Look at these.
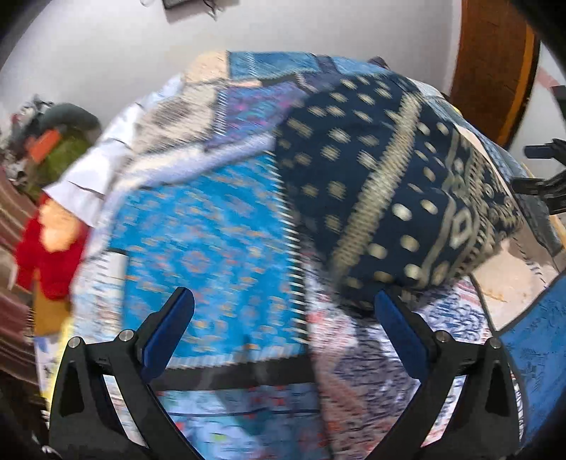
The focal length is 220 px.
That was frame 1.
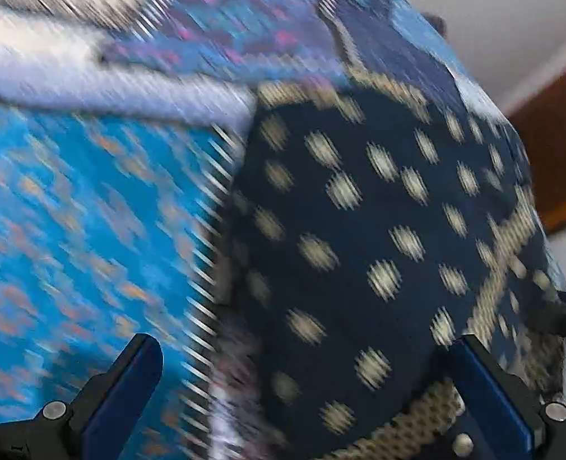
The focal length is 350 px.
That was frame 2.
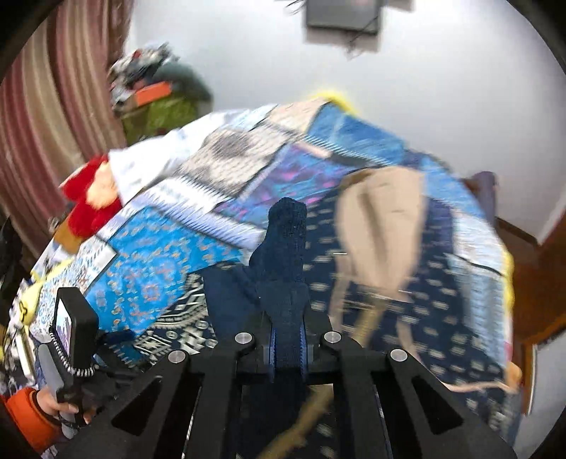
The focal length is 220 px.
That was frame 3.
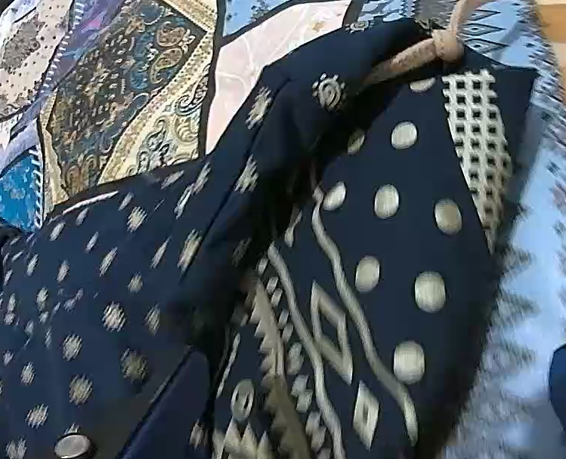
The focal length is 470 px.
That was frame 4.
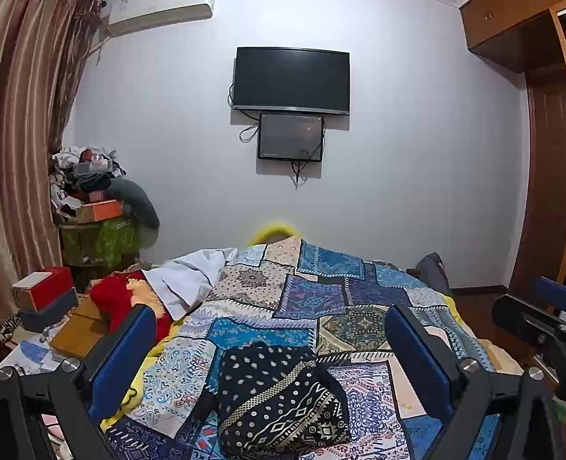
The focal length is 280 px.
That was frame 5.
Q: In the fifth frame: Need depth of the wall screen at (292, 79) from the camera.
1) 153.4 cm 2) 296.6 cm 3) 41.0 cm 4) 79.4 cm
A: 1) 153.4 cm
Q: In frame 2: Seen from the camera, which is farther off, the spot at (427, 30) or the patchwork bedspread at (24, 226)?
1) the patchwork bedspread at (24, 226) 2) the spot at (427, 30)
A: 2) the spot at (427, 30)
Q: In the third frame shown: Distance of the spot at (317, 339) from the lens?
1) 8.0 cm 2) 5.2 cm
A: 1) 8.0 cm
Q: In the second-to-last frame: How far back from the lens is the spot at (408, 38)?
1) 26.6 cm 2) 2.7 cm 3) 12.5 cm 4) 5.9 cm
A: 3) 12.5 cm
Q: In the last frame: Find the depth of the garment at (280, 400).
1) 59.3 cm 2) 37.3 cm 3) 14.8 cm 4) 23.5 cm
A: 2) 37.3 cm
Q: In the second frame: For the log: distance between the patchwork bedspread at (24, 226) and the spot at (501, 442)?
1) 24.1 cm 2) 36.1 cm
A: 1) 24.1 cm
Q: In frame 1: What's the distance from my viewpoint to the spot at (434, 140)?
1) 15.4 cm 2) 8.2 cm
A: 1) 15.4 cm
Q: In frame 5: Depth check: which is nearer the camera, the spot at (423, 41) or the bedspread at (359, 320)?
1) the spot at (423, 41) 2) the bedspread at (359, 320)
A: 2) the bedspread at (359, 320)
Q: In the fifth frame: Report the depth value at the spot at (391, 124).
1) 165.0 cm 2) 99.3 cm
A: 1) 165.0 cm
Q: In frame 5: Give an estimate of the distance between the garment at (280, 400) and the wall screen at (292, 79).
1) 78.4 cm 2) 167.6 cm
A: 2) 167.6 cm
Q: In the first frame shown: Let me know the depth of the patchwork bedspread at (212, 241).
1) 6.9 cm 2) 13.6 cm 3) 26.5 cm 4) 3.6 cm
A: 3) 26.5 cm
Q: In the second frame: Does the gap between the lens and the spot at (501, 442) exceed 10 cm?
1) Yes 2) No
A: 2) No
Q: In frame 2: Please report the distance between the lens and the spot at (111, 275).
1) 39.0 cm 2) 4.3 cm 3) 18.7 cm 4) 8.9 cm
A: 3) 18.7 cm
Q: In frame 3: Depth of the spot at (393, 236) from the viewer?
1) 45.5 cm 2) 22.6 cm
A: 2) 22.6 cm
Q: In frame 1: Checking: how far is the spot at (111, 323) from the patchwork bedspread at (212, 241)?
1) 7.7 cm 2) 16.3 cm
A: 2) 16.3 cm
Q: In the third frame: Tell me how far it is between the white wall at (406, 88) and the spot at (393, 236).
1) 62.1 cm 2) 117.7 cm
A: 2) 117.7 cm
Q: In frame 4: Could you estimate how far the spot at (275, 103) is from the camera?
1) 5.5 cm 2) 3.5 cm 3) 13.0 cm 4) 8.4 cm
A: 3) 13.0 cm
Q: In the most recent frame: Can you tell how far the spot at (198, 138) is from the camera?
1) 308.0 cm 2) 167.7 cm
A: 2) 167.7 cm
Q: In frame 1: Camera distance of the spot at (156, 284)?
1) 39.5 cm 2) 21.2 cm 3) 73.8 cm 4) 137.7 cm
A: 2) 21.2 cm
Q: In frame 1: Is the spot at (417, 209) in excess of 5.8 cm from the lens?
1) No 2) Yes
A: 2) Yes
